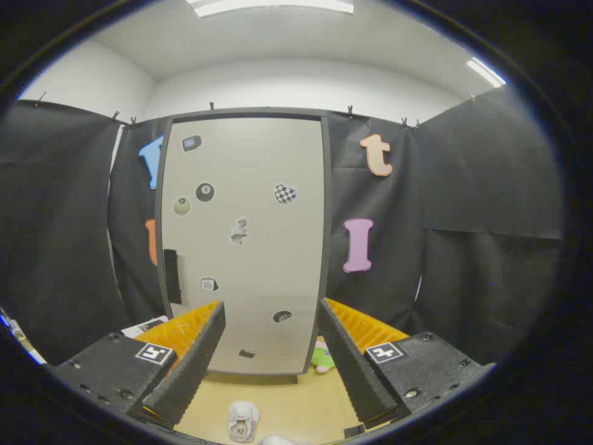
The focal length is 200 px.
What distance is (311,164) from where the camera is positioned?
44.4cm

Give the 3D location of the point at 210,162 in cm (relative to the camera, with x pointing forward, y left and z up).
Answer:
(40.6, 19.1, 16.0)

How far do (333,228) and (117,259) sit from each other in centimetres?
123.4

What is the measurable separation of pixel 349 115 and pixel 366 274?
1.030 meters

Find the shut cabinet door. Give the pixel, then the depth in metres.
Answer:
(245,246), 0.424 metres

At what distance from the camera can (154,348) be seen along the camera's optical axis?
5.6 centimetres

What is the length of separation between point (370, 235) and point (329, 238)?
2.078ft

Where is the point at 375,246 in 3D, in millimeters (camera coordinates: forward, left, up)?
(1008, -432, -146)

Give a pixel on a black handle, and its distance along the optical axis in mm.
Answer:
(172, 275), 383 mm

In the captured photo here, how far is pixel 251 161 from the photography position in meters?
0.422

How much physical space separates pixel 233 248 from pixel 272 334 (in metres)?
0.282

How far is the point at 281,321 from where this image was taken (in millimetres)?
440

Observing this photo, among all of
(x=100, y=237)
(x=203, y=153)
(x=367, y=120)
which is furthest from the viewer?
(x=367, y=120)

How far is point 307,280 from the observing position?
1.474 feet

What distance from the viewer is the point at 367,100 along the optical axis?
104.1 cm

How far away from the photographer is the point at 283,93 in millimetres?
1018

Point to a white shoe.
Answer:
(243,422)

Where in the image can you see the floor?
[285,395]

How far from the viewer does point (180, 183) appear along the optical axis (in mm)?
394

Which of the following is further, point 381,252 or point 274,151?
point 381,252

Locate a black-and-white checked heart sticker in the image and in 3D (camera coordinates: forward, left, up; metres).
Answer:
[285, 194], at (0.437, 0.024, 0.070)

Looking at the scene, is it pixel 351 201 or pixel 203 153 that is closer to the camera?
pixel 203 153
